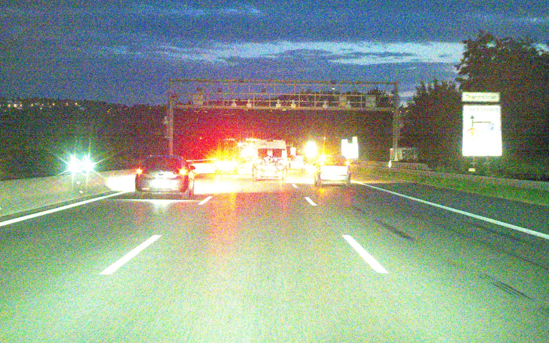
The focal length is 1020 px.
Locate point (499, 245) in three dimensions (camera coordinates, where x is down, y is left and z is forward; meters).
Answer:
(1.24, -3.79, 17.13)

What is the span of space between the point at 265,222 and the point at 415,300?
12104 millimetres

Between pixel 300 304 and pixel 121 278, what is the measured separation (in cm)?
289

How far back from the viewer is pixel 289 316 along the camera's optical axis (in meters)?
9.48

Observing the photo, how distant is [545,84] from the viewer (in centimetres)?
5768

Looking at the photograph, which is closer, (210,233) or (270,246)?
(270,246)

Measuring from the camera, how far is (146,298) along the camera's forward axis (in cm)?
1057

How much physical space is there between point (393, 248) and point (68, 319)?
26.8ft

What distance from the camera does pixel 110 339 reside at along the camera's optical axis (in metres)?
8.35

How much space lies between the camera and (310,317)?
371 inches

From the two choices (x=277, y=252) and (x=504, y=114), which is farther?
(x=504, y=114)

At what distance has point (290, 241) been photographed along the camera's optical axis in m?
17.4

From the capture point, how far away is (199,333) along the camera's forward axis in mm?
8550

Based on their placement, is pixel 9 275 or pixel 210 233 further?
pixel 210 233

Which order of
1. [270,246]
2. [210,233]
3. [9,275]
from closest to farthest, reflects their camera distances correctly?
[9,275]
[270,246]
[210,233]

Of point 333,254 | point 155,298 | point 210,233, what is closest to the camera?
point 155,298

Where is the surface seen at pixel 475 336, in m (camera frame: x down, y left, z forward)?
(1.38, -1.70, 8.56)

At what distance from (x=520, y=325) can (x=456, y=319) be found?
22.8 inches

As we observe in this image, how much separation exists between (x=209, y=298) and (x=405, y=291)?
7.29 feet

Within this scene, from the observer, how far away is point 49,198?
27881 mm

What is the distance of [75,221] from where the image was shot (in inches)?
862

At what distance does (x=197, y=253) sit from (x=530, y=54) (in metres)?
47.3

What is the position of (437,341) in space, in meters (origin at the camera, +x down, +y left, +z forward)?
(1.37, -1.32, 8.21)
